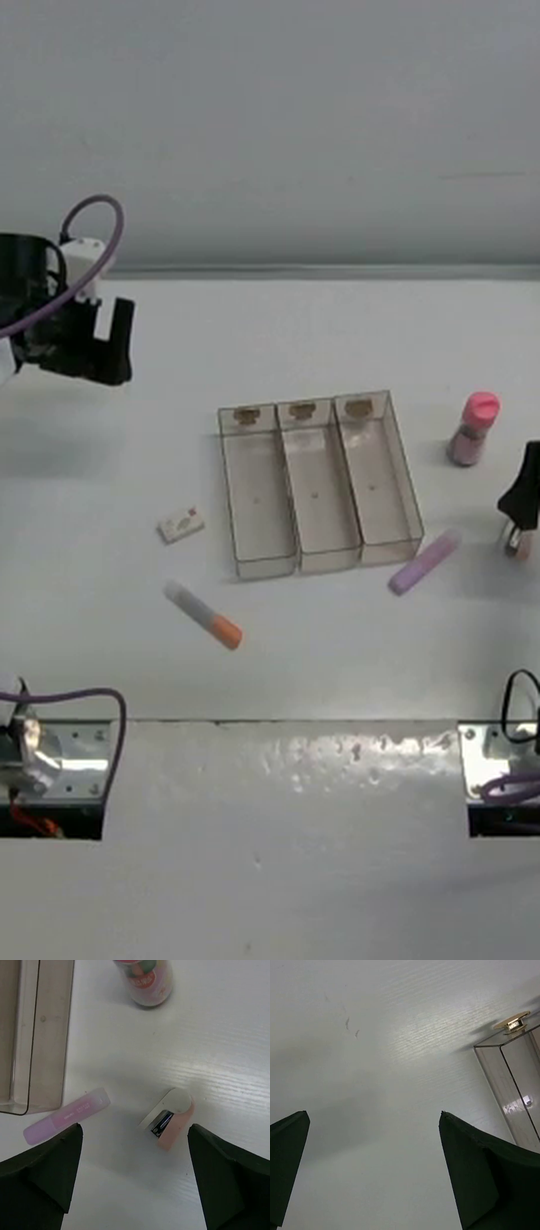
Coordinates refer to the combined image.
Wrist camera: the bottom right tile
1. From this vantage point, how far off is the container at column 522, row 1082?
31.6 centimetres
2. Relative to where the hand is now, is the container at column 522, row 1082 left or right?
right
